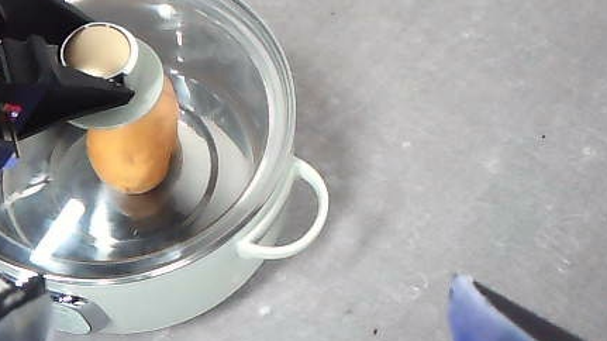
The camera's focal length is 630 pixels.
required lateral move for the lid at column 45, row 217: Left.
the lid at column 45, row 217 along-axis distance ahead of gripper: 319mm.
